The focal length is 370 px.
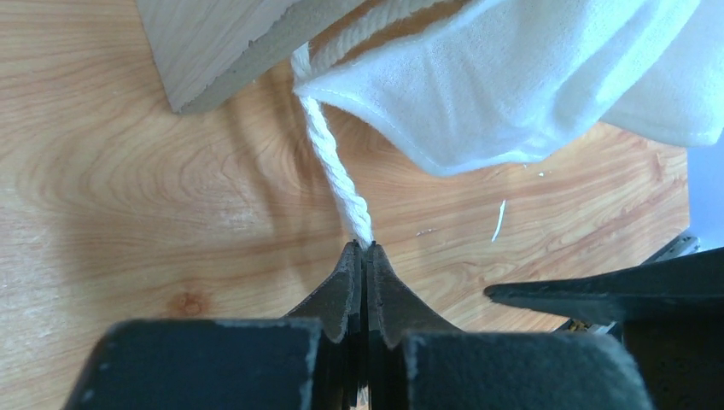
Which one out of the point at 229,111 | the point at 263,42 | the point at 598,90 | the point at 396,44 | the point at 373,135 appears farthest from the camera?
the point at 373,135

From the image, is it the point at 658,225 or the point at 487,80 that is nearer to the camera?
the point at 487,80

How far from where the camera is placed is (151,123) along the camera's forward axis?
0.133m

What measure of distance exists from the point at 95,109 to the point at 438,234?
178 mm

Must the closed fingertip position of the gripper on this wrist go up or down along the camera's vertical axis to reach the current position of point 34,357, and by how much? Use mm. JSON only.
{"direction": "down", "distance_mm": 29}

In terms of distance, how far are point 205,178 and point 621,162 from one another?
0.447 metres

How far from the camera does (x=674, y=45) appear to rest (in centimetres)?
13.8

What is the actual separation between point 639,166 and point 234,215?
0.503 metres

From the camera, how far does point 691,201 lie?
0.635 m

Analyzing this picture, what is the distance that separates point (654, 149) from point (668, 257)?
0.547ft

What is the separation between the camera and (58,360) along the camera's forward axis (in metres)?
0.117

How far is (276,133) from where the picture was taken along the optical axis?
0.532ft

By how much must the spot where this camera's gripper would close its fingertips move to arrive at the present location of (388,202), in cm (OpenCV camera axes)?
(1.2, -2.0, 5.3)

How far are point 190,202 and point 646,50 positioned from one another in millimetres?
168

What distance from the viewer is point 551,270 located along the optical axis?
31.7 cm

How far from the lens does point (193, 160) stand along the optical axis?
5.56 inches

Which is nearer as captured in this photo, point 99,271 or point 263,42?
point 263,42

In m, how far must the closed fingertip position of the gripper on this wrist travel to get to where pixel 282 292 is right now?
0.045

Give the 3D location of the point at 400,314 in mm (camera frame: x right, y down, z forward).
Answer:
(7, 23, 80)

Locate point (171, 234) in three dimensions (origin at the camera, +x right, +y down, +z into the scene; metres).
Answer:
(-0.074, 0.010, 0.137)

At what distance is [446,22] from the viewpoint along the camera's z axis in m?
0.100

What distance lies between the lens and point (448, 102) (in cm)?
11.9

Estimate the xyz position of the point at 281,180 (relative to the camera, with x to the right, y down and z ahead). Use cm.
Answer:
(-3.9, -1.2, 16.4)

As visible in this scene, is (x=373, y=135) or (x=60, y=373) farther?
(x=373, y=135)

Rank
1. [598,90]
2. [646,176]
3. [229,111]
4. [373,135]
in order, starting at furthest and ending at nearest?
1. [646,176]
2. [373,135]
3. [229,111]
4. [598,90]

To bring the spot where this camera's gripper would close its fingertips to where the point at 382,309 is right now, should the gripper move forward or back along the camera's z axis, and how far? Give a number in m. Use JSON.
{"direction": "back", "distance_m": 0.067}

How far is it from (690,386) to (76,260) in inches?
9.17
